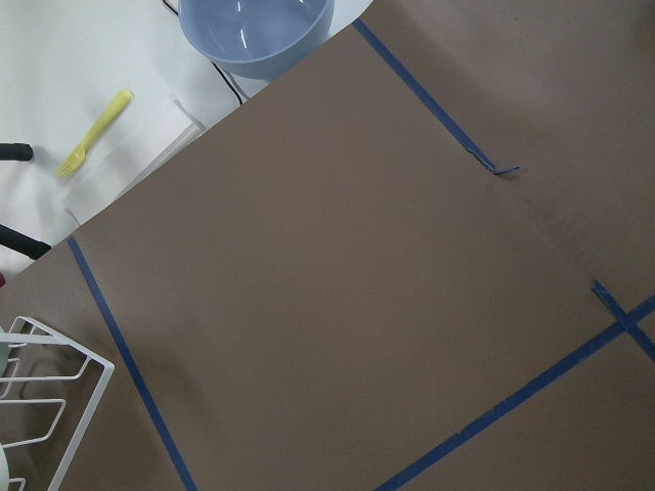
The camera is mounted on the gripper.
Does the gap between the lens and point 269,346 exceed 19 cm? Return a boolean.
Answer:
true
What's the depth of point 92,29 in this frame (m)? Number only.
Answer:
0.736
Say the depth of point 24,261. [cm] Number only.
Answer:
65.5
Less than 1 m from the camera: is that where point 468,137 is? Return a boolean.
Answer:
true
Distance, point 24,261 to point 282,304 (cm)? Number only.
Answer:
42.3
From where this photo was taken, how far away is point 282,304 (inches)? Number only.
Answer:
18.2
